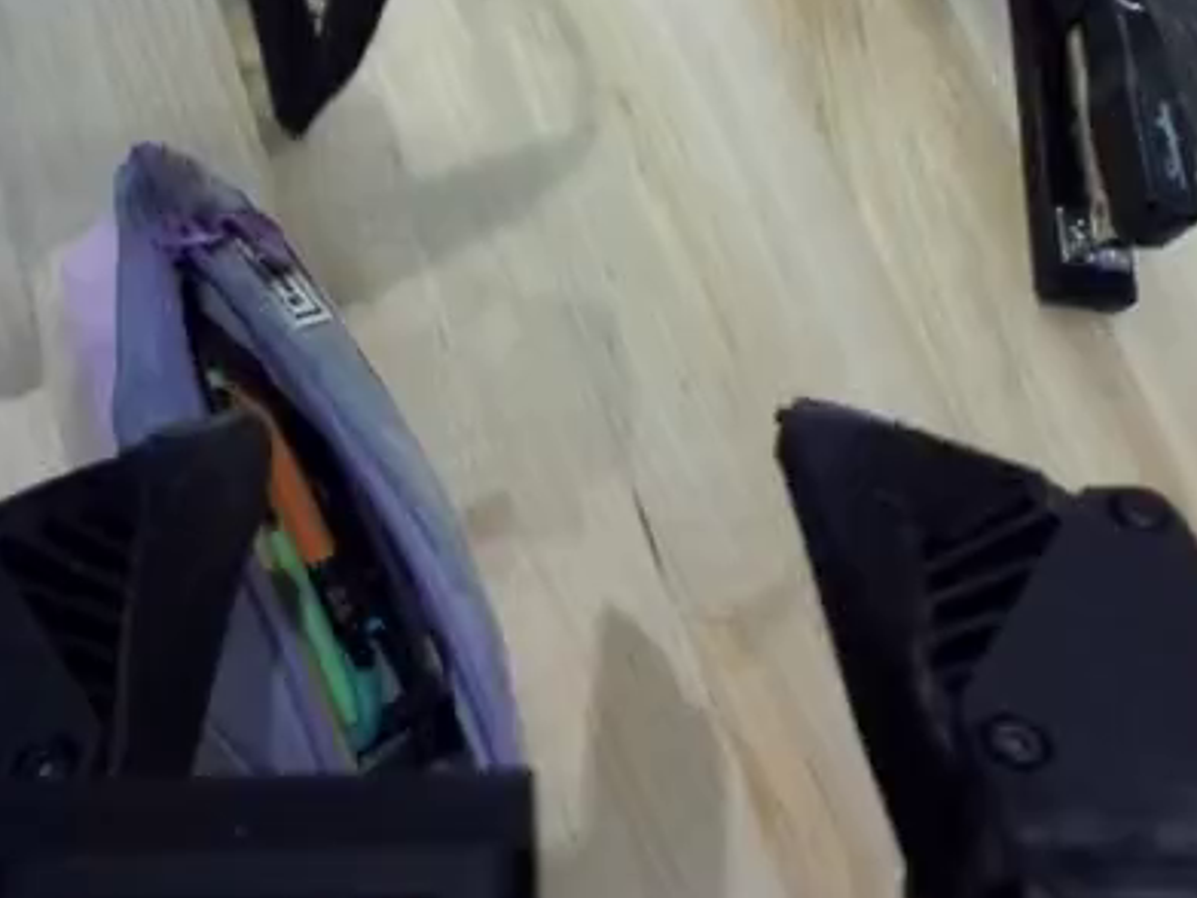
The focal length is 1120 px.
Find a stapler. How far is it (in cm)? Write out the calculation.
Pixel: (1103, 126)
Edges: (1022, 122), (1180, 108)
Apparent size = sqrt((1180 - 1022)^2 + (122 - 108)^2) = 159 px
Actual size ≈ 6.4 cm
Distance from the camera = focal length * actual size / apparent size = 1120 * 6.4 / 159 = 45.1 cm
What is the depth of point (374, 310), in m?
0.404
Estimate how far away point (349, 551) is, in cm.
33.5
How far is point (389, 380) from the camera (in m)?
0.397
